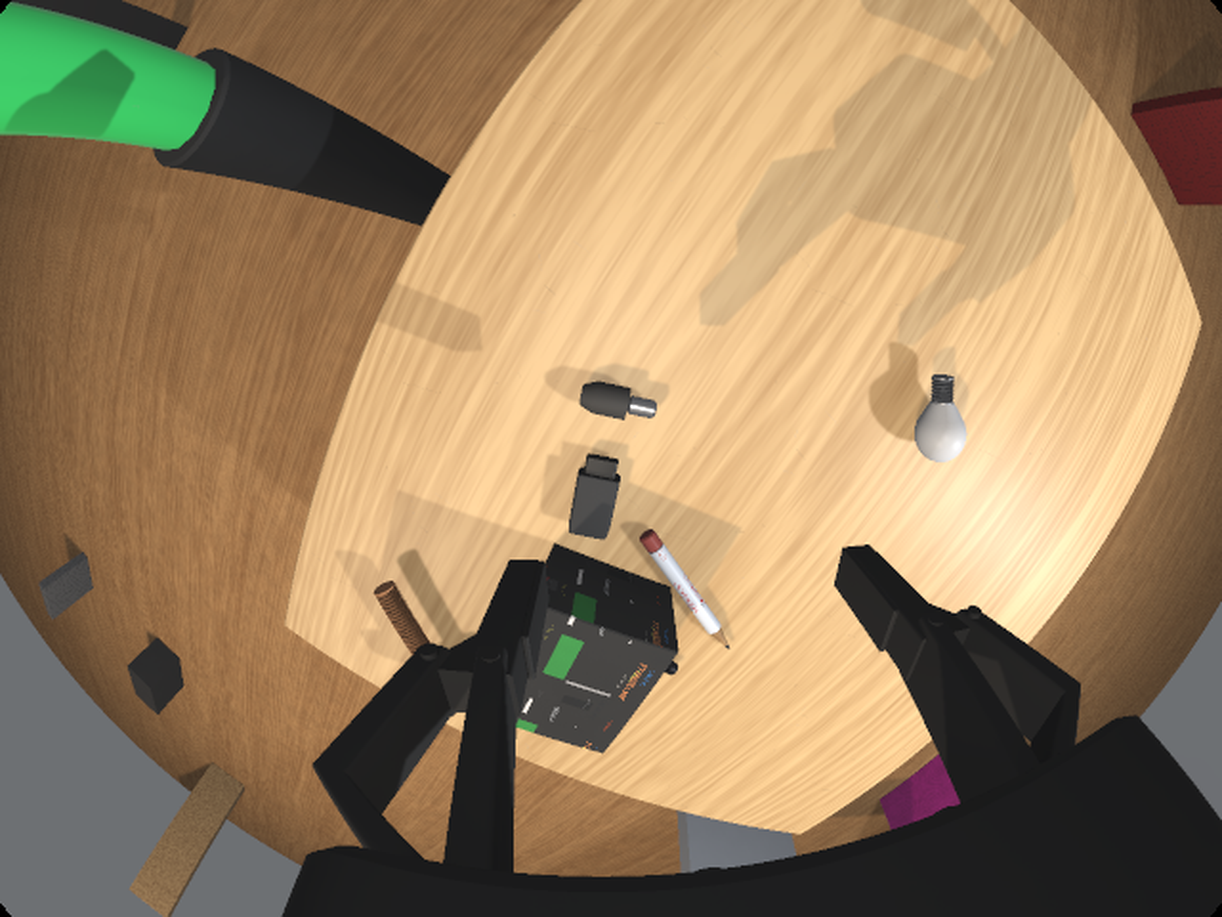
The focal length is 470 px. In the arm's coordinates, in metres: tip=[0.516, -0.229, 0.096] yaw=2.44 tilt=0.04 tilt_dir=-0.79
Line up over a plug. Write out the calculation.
Plug: at (594, 497)
Going straight down, the gripper lands at: (672, 463)
Error right in the picture ~ -0.039 m
Error up in the picture ~ -0.014 m
Picture right, in the arm's axes = (cos(yaw), sin(yaw)) = (cos(2.44), sin(2.44)) = (-0.764, 0.645)
Picture up, in the arm's axes = (-sin(yaw), cos(yaw)) = (-0.645, -0.764)
Move = error right * picture right + error up * picture up = -0.039 * (-0.764, 0.645) + (-0.014) * (-0.645, -0.764) = (0.039, -0.014) m
New position = tip + move = (0.516, -0.229) + (0.039, -0.014) = (0.555, -0.243) m
Length of the move = sqrt(0.039**2 + (-0.014)**2) = 0.041 m
Lined up already (within 0.02 m)? 0.041 >= 0.02, so no
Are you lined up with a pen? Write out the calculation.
Pen: at (682, 583)
Going straight down, the gripper lands at: (672, 463)
Error right in the picture ~ 0.008 m
Error up in the picture ~ -0.069 m
Picture right, in the arm's axes = (cos(yaw), sin(yaw)) = (cos(2.44), sin(2.44)) = (-0.764, 0.645)
Picture up, in the arm's axes = (-sin(yaw), cos(yaw)) = (-0.645, -0.764)
Move = error right * picture right + error up * picture up = 0.008 * (-0.764, 0.645) + (-0.069) * (-0.645, -0.764) = (0.038, 0.058) m
New position = tip + move = (0.516, -0.229) + (0.038, 0.058) = (0.554, -0.171) m
Length of the move = sqrt(0.038**2 + 0.058**2) = 0.069 m
Lined up (within 0.02 m)? 0.069 >= 0.02, so no
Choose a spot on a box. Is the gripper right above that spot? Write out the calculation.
Box: at (596, 650)
Going straight down, the gripper lands at: (672, 463)
Error right in the picture ~ -0.038 m
Error up in the picture ~ -0.076 m
Picture right, in the arm's axes = (cos(yaw), sin(yaw)) = (cos(2.44), sin(2.44)) = (-0.764, 0.645)
Picture up, in the arm's axes = (-sin(yaw), cos(yaw)) = (-0.645, -0.764)
Move = error right * picture right + error up * picture up = -0.038 * (-0.764, 0.645) + (-0.076) * (-0.645, -0.764) = (0.078, 0.034) m
New position = tip + move = (0.516, -0.229) + (0.078, 0.034) = (0.594, -0.195) m
Length of the move = sqrt(0.078**2 + 0.034**2) = 0.085 m
Lined up (within 0.02 m)? 0.085 >= 0.02, so no
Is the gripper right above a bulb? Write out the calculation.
Bulb: at (940, 423)
Going straight down, the gripper lands at: (672, 463)
Error right in the picture ~ 0.143 m
Error up in the picture ~ 0.031 m
Picture right, in the arm's axes = (cos(yaw), sin(yaw)) = (cos(2.44), sin(2.44)) = (-0.764, 0.645)
Picture up, in the arm's axes = (-sin(yaw), cos(yaw)) = (-0.645, -0.764)
Move = error right * picture right + error up * picture up = 0.143 * (-0.764, 0.645) + 0.031 * (-0.645, -0.764) = (-0.129, 0.069) m
New position = tip + move = (0.516, -0.229) + (-0.129, 0.069) = (0.387, -0.160) m
Length of the move = sqrt((-0.129)**2 + 0.069**2) = 0.146 m
Lined up (within 0.02 m)? 0.146 >= 0.02, so no
